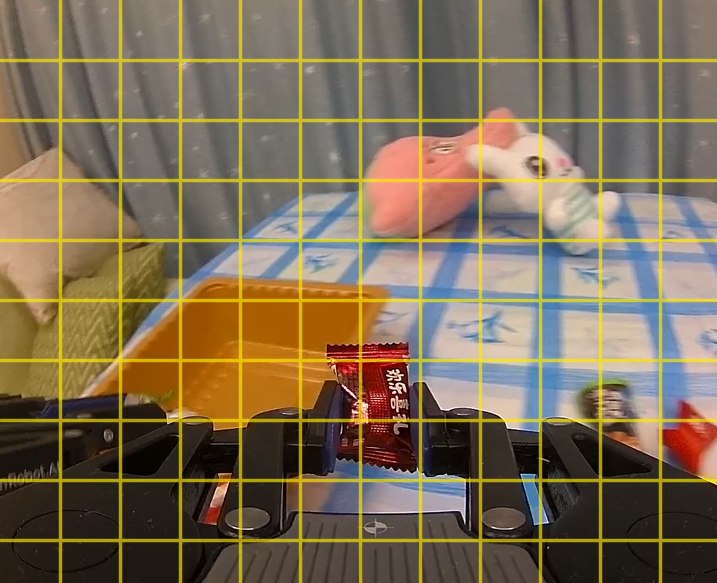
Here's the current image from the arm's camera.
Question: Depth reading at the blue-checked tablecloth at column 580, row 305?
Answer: I'd estimate 41.1 cm.

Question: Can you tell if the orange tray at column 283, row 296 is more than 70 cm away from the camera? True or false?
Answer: False.

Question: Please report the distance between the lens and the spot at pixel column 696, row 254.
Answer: Estimated at 43.5 cm.

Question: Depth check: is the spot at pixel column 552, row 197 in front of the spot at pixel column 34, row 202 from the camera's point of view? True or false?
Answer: True.

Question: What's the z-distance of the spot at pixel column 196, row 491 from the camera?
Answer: Close to 7.4 cm.

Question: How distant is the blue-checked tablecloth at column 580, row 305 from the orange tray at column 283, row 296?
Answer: I get 30.4 cm.

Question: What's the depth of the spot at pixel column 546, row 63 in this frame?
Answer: The depth is 58.7 cm.

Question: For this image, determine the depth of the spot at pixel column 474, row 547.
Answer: That's 5.1 cm.

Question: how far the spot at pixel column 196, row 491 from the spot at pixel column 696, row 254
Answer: They're about 59.4 cm apart.

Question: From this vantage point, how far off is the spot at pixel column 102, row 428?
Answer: It's 14.6 cm away.

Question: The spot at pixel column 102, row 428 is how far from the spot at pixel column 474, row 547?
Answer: I get 15.2 cm.

